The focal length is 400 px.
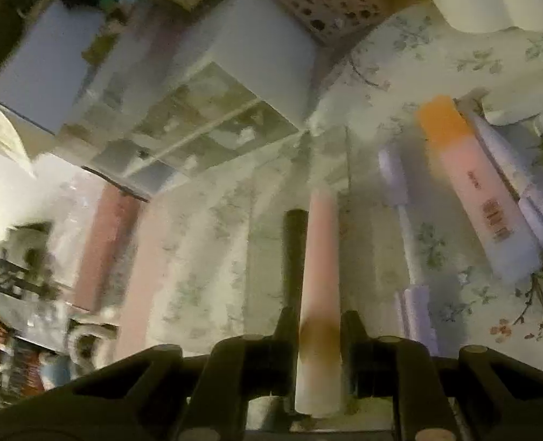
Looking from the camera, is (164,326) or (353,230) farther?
(164,326)

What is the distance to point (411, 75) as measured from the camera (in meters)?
0.25

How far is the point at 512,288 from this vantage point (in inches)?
6.20

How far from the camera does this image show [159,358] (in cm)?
8.1

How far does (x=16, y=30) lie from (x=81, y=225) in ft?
1.27

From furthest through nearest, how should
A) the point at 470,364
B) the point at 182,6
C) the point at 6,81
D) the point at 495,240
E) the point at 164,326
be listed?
the point at 164,326 > the point at 182,6 > the point at 6,81 > the point at 495,240 > the point at 470,364

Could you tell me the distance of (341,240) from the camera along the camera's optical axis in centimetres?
23.9

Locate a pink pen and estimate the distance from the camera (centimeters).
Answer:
(320, 262), 15.7 centimeters

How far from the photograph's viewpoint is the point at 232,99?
0.28 metres

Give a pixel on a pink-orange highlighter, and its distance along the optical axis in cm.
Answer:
[475,197], 17.5 cm

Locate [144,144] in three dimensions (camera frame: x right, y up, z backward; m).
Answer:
(-0.118, 0.069, -0.351)

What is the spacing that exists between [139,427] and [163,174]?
40.3cm

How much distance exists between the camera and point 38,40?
0.885 feet

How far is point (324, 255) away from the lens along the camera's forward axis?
0.525 ft

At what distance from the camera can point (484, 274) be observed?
0.17m

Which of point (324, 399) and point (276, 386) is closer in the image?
point (276, 386)

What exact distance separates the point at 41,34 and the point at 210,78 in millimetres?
166

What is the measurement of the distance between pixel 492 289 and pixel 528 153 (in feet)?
0.24

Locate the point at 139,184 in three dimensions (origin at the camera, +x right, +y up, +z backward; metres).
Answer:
(-0.150, 0.041, -0.437)
